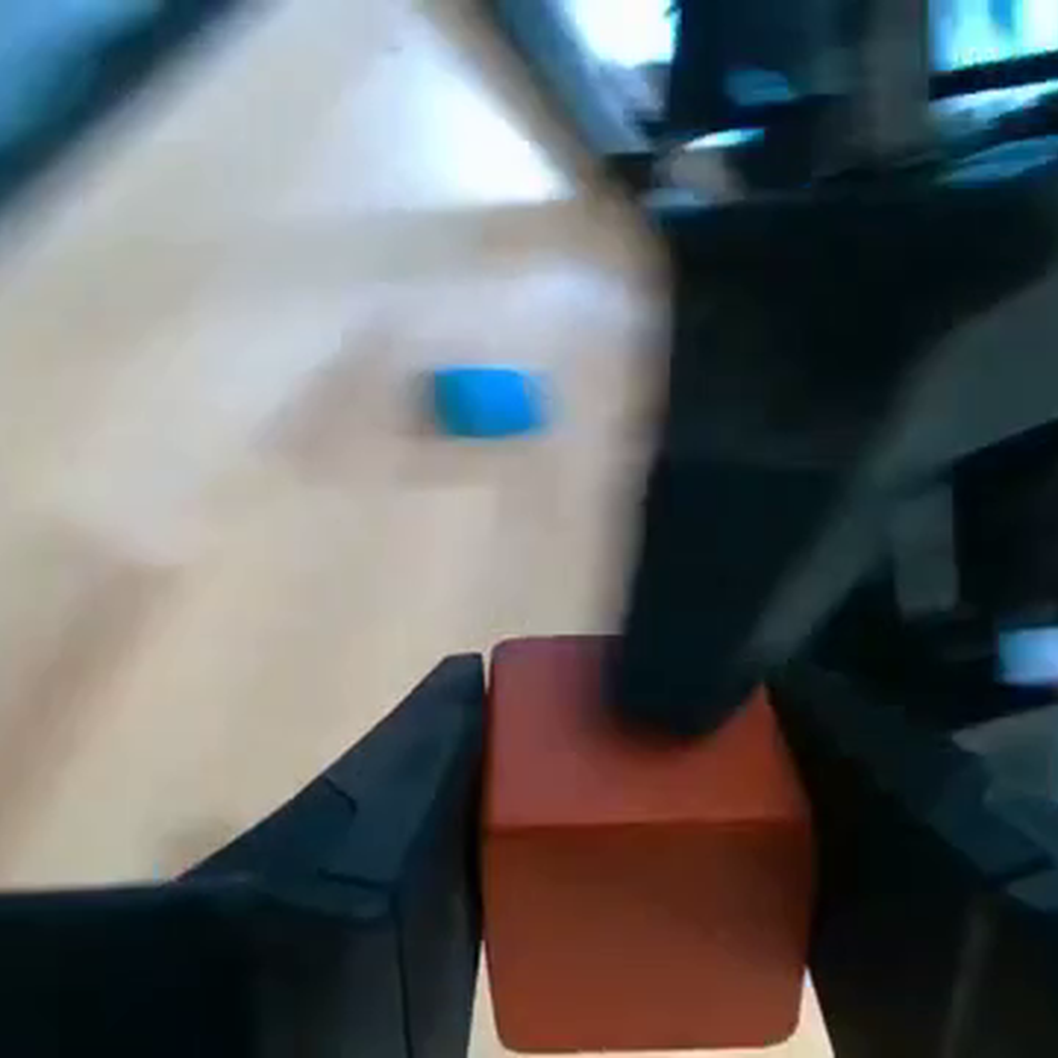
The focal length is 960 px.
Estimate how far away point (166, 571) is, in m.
0.293
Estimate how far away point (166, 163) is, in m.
0.340
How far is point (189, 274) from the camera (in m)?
0.333
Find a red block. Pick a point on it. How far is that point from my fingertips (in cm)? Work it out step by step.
Where the fingertips would meet: pixel (641, 695), depth ≈ 10.9 cm
Red block: pixel (639, 853), depth ≈ 8.3 cm
Forward = object depth - fingertip depth = 8.3 - 10.9 = -2.6 cm
Right of the fingertips ≈ -0.3 cm
Down from the fingertips ≈ 0.9 cm
Distance = sqrt(forward^2 + right^2 + down^2) = sqrt((-2.6)^2 + (-0.3)^2 + 0.9^2) = 2.8 cm
